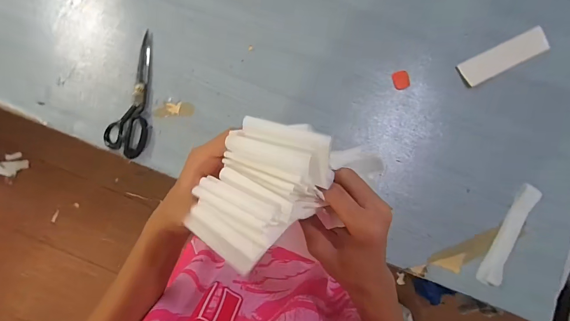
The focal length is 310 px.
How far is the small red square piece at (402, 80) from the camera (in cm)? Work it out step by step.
Edge pixels: (400, 70), (400, 90)
Actual size ≈ 4.7 cm
Apparent size = 90 − 70 = 20 px
Depth = focal length × actual size / apparent size = 310 × 4.7 / 20 = 72.8 cm
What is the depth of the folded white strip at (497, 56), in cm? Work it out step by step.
Edge pixels: (462, 77), (545, 35)
Actual size ≈ 22.8 cm
Apparent size = √((545 − 462)² + (77 − 35)²) = 93 px
Depth = focal length × actual size / apparent size = 310 × 22.8 / 93 = 76.0 cm
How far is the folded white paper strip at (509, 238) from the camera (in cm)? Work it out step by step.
Edge pixels: (532, 185), (485, 284)
Actual size ≈ 24.1 cm
Apparent size = √((532 − 485)² + (284 − 185)²) = 110 px
Depth = focal length × actual size / apparent size = 310 × 24.1 / 110 = 67.9 cm
